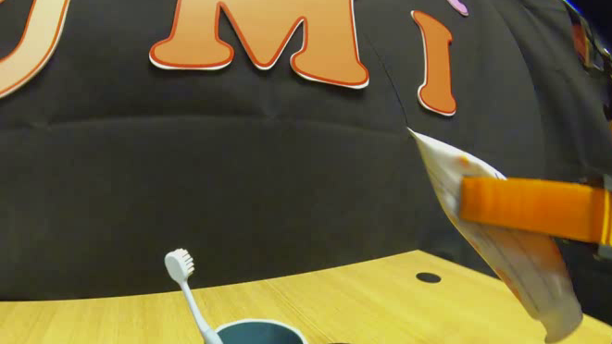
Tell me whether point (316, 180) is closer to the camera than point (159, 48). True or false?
false
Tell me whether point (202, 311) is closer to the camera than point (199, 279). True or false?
true
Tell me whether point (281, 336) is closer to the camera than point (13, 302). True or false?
true
